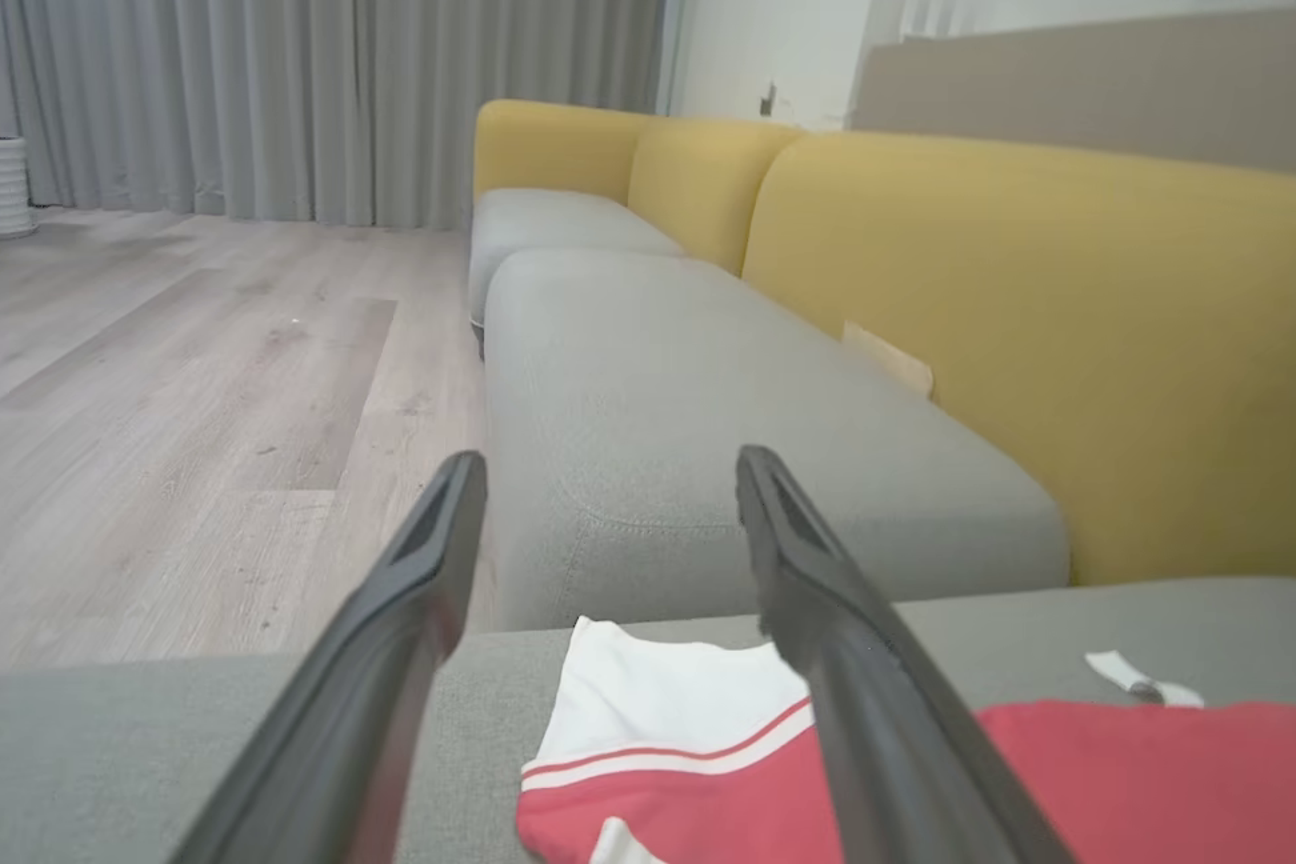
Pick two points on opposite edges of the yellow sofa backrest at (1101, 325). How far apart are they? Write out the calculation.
Physical size: about 47.8 cm
Edges: (1074, 567), (1120, 156)
Size in pixels = sqrt((1120 - 1074)^2 + (567 - 156)^2) = 414 px
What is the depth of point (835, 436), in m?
0.690
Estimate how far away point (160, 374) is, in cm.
149.3
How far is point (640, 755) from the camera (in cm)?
28.4
